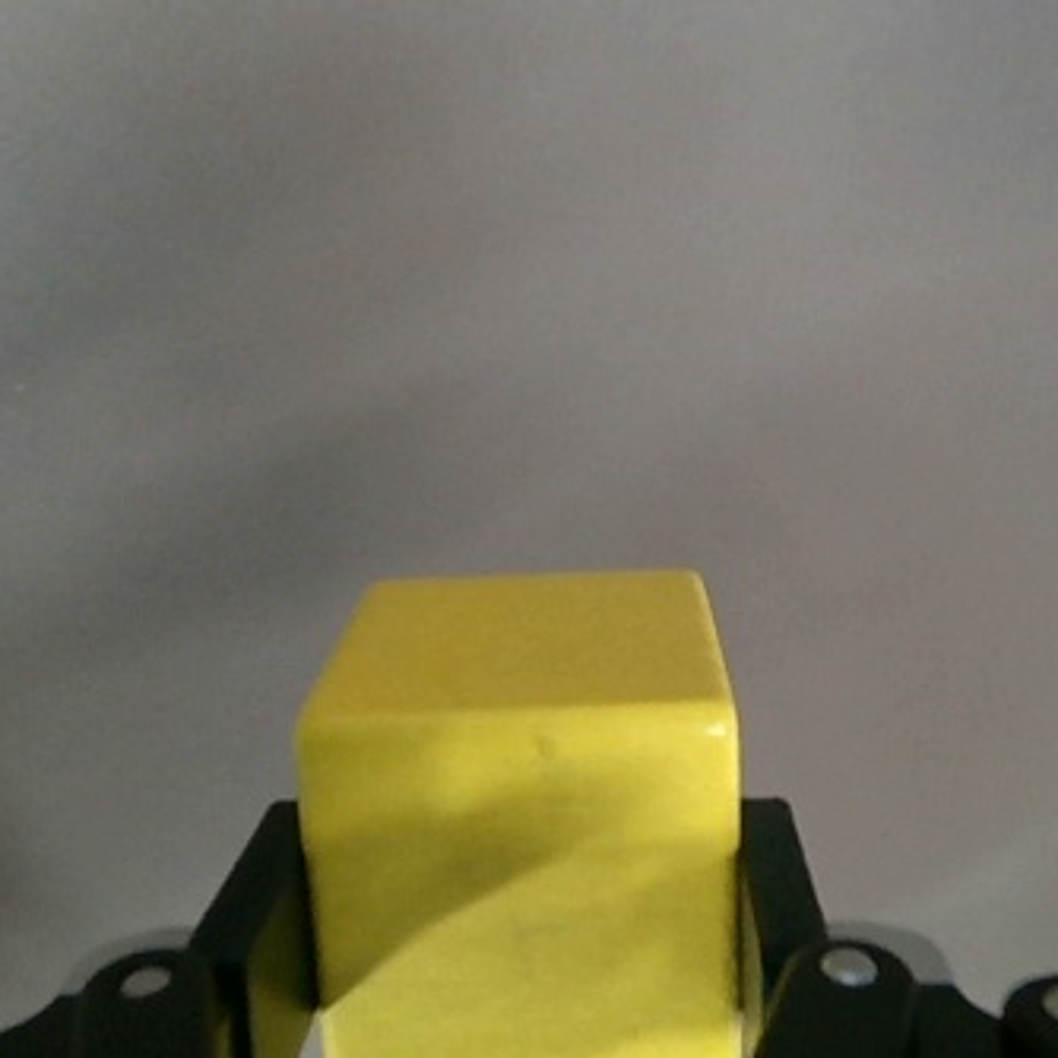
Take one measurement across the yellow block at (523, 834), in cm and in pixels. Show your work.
Physical size ≈ 4.9 cm
Opposite edges: (304, 842), (737, 827)
Size in pixels = sqrt((737 - 304)^2 + (842 - 827)^2) = 433 px
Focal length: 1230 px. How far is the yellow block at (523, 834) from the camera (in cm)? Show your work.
Distance from the camera = focal length * physical size / size in pixels = 1230 * 4.9 / 433 = 13.9 cm
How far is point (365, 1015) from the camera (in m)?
0.141
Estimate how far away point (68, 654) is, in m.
0.375
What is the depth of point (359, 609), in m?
0.170
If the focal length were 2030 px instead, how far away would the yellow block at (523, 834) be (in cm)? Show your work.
Distance from the camera = focal length * physical size / size in pixels = 2030 * 4.9 / 433 = 23.0 cm
